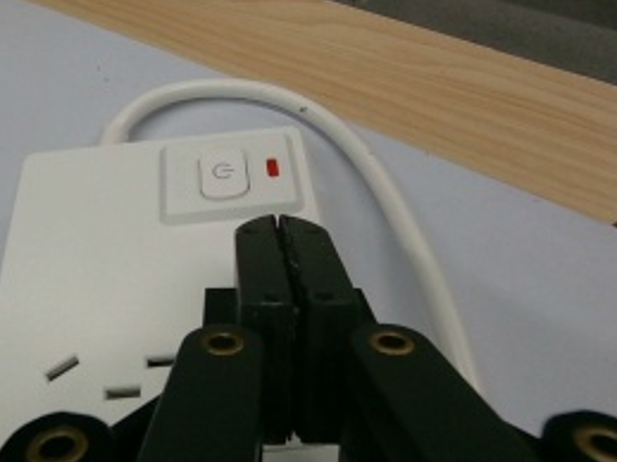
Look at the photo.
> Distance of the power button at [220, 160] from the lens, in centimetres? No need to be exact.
It's 15 centimetres away.
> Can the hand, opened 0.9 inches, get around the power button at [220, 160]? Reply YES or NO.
YES
